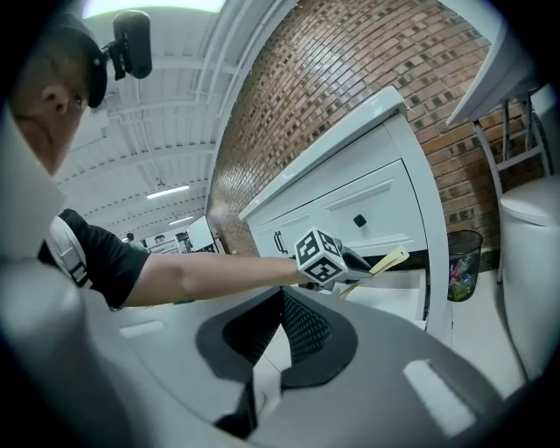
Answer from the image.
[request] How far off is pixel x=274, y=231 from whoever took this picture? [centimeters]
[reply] ~71.8cm
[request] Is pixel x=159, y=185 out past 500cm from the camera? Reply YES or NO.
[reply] NO
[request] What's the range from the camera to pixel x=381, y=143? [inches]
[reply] ~9.5in
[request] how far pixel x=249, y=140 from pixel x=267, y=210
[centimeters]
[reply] ~128.8cm
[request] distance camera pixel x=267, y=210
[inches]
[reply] ~28.0in
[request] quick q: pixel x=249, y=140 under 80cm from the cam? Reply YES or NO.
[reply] NO
